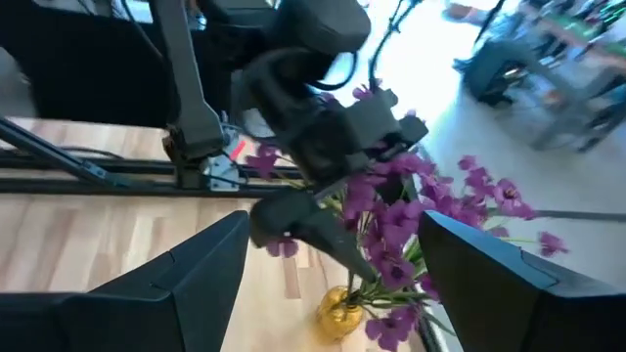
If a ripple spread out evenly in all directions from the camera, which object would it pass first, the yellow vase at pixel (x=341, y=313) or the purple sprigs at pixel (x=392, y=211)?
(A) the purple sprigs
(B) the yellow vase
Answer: (A) the purple sprigs
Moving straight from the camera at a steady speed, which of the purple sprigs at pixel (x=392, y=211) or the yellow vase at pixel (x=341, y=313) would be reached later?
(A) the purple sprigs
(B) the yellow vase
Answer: (B) the yellow vase
